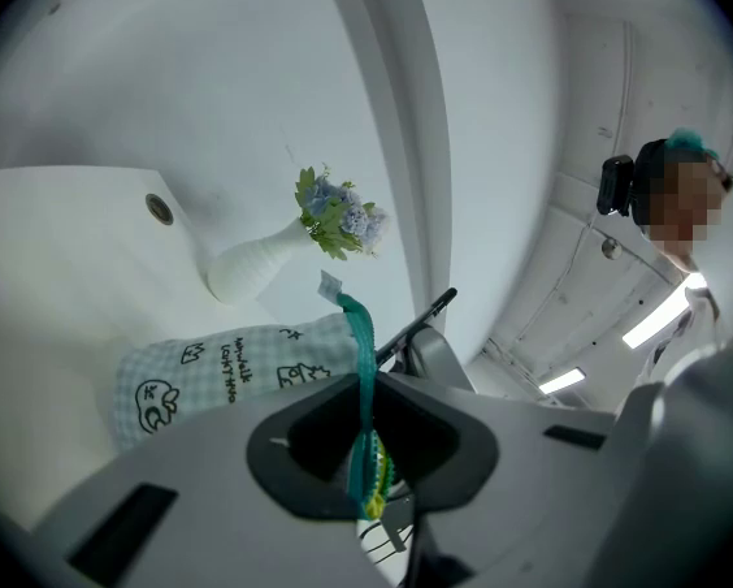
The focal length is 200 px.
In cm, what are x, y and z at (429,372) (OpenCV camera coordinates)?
(4.0, 5.1, 11.9)

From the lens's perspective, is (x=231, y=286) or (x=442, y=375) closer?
(x=442, y=375)

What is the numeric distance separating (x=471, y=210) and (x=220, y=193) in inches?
35.75

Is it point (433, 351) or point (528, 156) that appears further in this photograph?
point (528, 156)

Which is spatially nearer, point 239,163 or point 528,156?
point 239,163

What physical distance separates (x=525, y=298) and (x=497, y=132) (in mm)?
2841

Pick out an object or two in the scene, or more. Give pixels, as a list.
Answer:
- checked fabric pouch (226, 366)

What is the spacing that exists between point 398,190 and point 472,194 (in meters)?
0.313

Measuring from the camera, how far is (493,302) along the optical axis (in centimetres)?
203.0

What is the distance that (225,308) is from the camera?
1.012ft

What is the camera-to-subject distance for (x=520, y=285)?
2.475m

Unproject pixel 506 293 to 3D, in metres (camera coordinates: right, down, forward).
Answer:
(1.804, 0.014, 2.223)

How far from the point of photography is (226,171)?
0.372m

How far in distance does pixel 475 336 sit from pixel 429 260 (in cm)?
215.0

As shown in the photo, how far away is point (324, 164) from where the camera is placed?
49.1cm

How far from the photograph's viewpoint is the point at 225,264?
0.284 metres

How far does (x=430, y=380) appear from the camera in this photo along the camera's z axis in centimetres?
11.7

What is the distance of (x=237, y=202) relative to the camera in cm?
43.4
